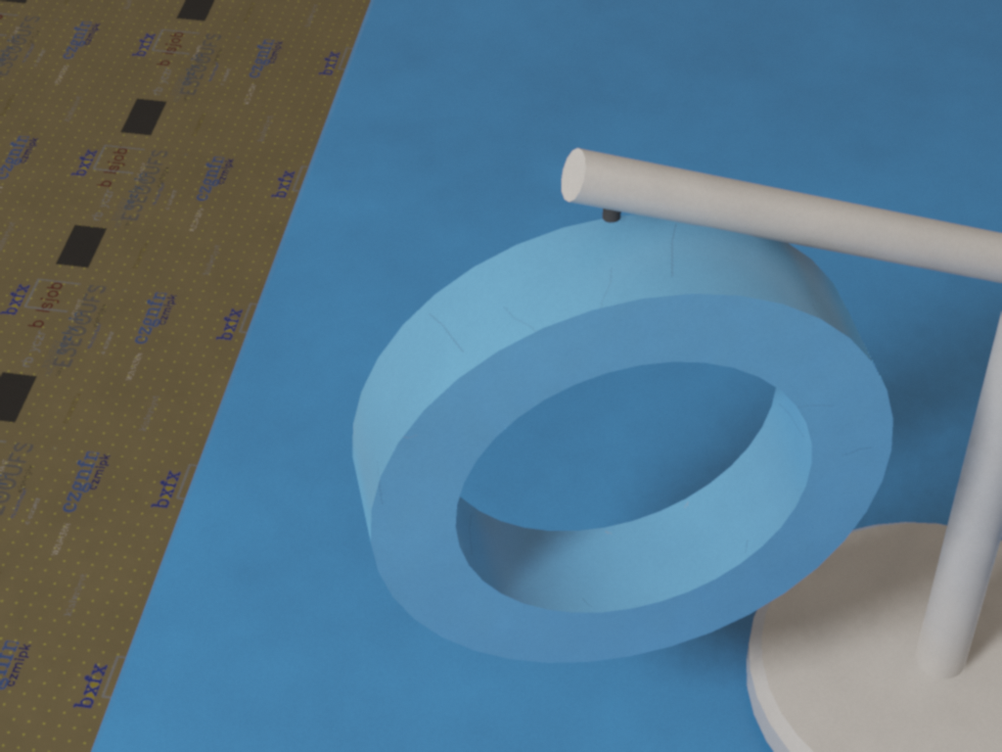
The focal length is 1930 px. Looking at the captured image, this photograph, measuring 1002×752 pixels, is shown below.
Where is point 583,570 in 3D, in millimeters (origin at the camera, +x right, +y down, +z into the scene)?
(19, 44, 434)

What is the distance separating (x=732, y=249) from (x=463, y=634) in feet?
0.349

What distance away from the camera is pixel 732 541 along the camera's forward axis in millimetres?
428

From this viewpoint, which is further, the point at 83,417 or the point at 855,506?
the point at 83,417

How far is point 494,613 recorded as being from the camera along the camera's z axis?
0.418 metres

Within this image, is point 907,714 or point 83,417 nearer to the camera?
point 907,714

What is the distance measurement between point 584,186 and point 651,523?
10.6 cm

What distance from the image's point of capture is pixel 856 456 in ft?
1.334

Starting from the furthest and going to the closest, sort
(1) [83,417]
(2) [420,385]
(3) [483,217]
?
(1) [83,417]
(3) [483,217]
(2) [420,385]

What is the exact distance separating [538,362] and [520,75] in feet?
1.198

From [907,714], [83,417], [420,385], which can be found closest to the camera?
[420,385]

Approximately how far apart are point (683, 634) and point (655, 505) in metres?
0.130

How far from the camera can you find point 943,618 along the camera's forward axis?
1.606 ft

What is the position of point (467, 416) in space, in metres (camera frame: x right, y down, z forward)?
(-0.007, 0.008, 0.373)

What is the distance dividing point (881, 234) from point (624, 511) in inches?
7.56

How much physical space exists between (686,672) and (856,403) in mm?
151

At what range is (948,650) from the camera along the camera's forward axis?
1.631ft

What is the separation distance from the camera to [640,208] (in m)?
0.371

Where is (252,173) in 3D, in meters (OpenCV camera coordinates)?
(-0.269, -0.219, 2.099)

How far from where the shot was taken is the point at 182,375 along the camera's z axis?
188.0cm

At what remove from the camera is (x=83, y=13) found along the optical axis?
7.590 feet

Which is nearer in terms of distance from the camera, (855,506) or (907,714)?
(855,506)

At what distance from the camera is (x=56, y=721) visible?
1.594 meters
